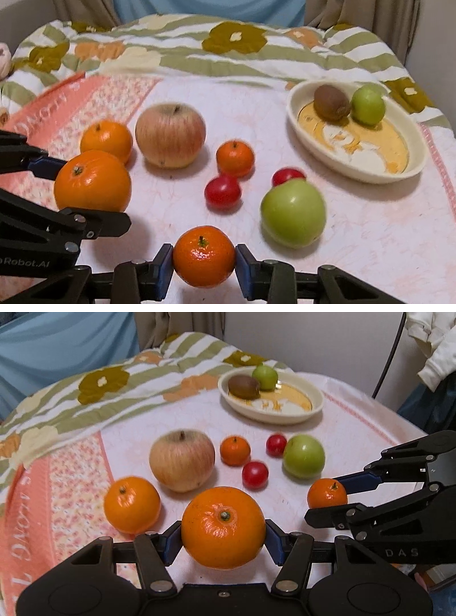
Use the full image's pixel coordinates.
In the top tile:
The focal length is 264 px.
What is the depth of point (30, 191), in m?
0.272
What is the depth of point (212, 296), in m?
0.191
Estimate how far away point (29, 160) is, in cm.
16.3
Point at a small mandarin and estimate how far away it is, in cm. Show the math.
Location: (203, 256)
Edges: (204, 225), (204, 288)
Size in pixels = 288 - 225 = 63 px
Actual size ≈ 3.2 cm
Depth = focal length × actual size / size in pixels = 264 × 3.2 / 63 = 13.4 cm
